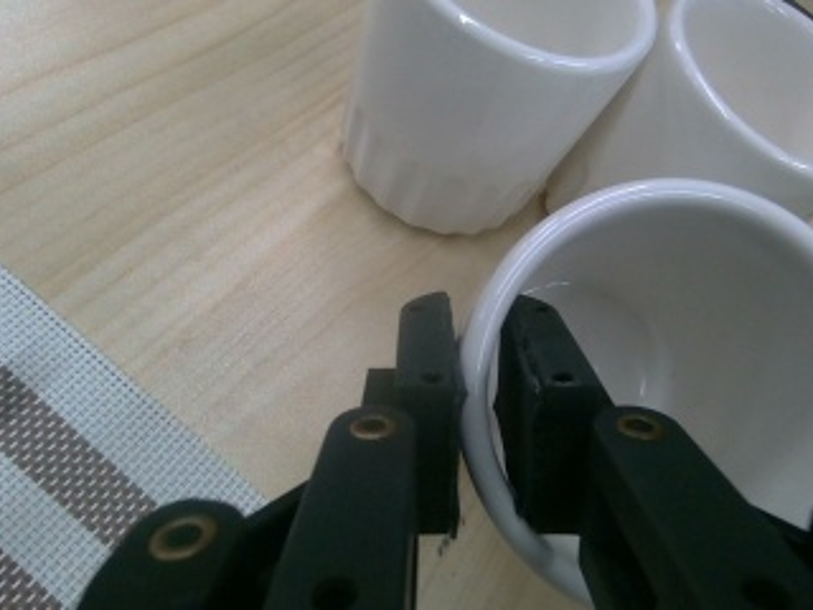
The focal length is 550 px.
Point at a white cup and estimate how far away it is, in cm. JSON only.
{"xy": [491, 74], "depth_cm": 10.8}
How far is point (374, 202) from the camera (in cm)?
16.4
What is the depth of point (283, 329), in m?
0.139
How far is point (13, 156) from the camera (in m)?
0.137
